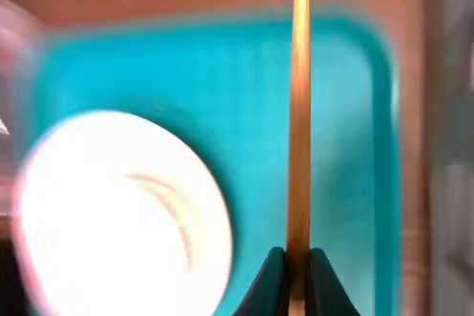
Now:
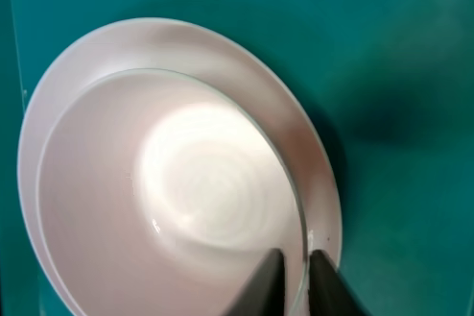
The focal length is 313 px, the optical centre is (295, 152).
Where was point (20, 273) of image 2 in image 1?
out of view
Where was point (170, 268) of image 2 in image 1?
out of view
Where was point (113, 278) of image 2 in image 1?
out of view
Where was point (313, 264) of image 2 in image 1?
on the gripper
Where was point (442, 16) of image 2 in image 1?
[329, 172]
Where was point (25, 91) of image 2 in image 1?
hidden
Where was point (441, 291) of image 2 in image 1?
out of view
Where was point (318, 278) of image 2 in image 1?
on the gripper
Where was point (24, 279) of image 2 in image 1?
out of view
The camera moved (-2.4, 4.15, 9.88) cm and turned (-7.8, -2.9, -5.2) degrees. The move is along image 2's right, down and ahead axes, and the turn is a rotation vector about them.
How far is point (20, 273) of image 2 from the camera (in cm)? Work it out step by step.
Same point in image 1: out of view, so can't triangulate
Depth ≈ 21.6 cm
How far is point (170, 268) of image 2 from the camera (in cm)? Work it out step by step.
Same point in image 1: out of view, so can't triangulate
Depth ≈ 15.7 cm
